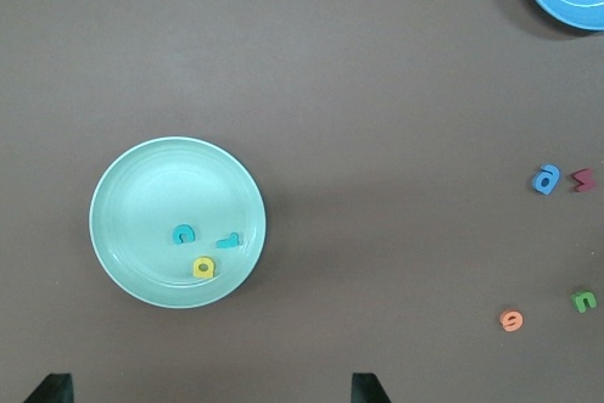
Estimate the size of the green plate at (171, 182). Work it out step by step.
True size ≈ 19.7 cm
Opposite edges: (89, 222), (264, 222)
Size in pixels = 264 - 89 = 175 px
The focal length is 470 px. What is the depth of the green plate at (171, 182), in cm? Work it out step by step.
Distance from the camera = focal length * true size / size in pixels = 470 * 19.7 / 175 = 52.9 cm
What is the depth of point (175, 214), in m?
0.551
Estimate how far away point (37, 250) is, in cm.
55.8
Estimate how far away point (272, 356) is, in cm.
59.1
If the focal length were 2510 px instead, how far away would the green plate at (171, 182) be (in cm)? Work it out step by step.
Distance from the camera = focal length * true size / size in pixels = 2510 * 19.7 / 175 = 282.6 cm
